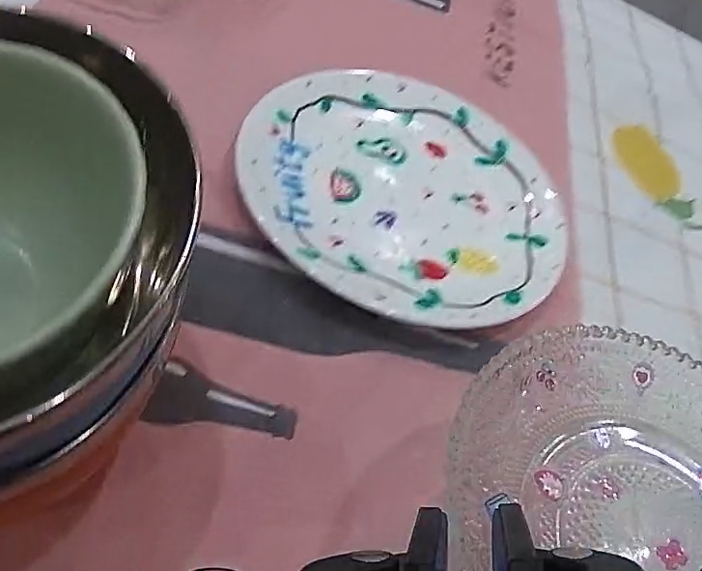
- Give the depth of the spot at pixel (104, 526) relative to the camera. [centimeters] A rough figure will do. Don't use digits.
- nineteen centimetres
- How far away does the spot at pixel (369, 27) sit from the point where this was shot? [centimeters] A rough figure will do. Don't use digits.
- thirty-nine centimetres
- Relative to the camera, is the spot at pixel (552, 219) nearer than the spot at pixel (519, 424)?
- no
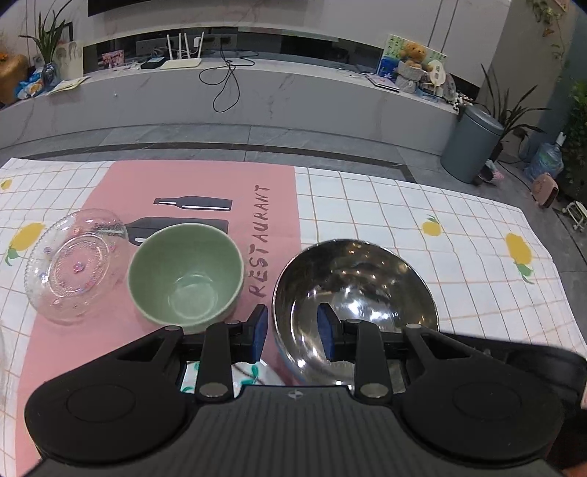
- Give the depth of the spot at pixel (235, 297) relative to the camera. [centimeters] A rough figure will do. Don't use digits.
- nineteen centimetres
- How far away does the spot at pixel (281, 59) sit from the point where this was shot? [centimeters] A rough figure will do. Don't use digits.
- one hundred twenty-one centimetres
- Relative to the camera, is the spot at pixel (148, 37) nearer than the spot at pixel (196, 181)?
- no
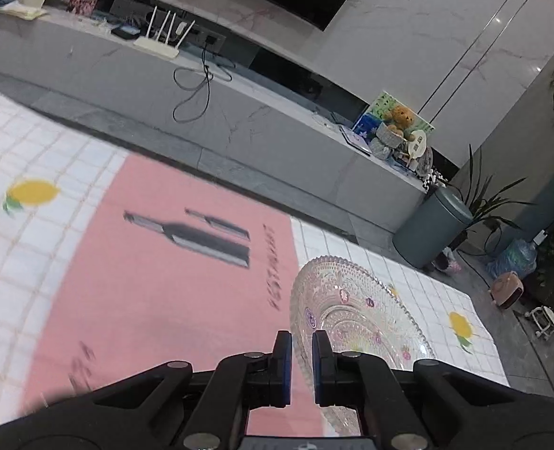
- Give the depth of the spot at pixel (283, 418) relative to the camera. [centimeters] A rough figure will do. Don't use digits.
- thirty-one centimetres
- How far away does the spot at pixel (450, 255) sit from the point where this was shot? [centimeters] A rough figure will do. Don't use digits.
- one hundred seventy-six centimetres
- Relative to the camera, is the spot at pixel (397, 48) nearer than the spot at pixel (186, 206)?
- no
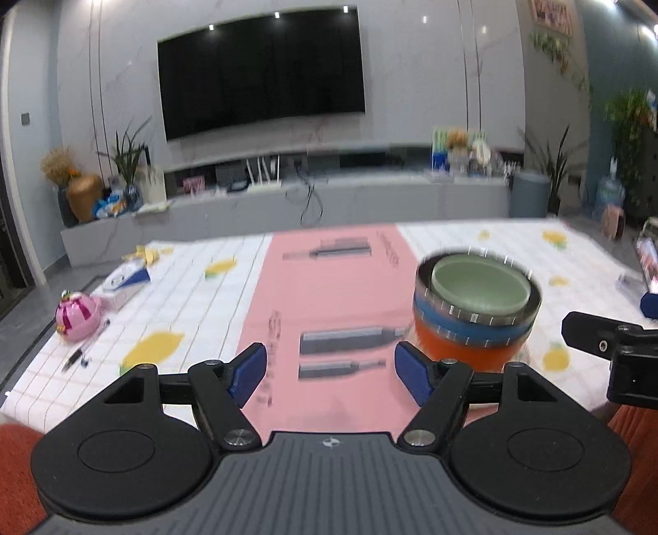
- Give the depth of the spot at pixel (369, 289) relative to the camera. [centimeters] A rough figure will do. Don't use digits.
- forty-eight centimetres
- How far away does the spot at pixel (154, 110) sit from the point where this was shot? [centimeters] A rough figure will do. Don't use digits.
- one hundred fifty-one centimetres
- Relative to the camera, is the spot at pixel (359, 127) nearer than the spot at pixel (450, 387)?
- no
